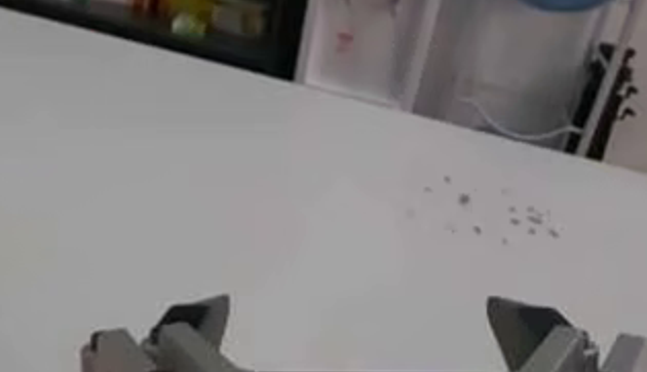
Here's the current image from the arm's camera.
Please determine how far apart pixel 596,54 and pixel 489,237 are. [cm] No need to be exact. Just about 152 cm.
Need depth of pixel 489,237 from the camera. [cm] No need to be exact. Roughly 48 cm.
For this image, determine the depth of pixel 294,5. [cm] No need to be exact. The depth is 187 cm.
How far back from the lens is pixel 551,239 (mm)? Looks like 492 mm.
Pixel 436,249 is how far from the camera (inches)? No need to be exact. About 18 in from the camera.
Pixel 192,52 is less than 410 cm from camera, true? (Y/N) Y
